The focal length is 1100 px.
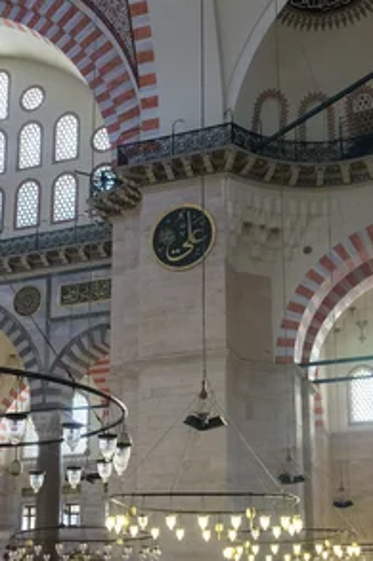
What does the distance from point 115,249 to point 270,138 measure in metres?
2.86

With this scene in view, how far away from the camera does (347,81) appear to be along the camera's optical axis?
599 inches

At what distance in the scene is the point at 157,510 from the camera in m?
13.2

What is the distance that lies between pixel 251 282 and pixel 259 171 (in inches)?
57.6

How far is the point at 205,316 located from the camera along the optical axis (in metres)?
13.9

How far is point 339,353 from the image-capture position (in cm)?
2138

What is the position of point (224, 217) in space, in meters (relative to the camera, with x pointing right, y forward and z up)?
(0.49, 14.19, 0.81)

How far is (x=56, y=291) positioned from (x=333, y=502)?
5.66m

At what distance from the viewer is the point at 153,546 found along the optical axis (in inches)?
529

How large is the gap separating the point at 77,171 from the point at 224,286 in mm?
5383

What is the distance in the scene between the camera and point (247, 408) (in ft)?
46.0

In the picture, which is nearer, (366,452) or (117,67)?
(117,67)

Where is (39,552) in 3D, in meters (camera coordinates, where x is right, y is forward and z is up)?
(-2.19, 16.49, -4.04)

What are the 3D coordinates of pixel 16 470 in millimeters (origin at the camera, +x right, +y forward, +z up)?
(-2435, 15786, -2707)

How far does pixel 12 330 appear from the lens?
18160 millimetres

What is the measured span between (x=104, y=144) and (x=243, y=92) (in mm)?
4447

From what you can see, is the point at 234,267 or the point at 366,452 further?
the point at 366,452

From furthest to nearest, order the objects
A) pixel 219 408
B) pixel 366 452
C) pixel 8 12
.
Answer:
1. pixel 366 452
2. pixel 8 12
3. pixel 219 408

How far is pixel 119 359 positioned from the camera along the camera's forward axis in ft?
48.6

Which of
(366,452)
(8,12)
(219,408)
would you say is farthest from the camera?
(366,452)

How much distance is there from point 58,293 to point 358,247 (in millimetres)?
5645

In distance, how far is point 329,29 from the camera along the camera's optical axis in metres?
15.1

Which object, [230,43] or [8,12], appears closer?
[230,43]
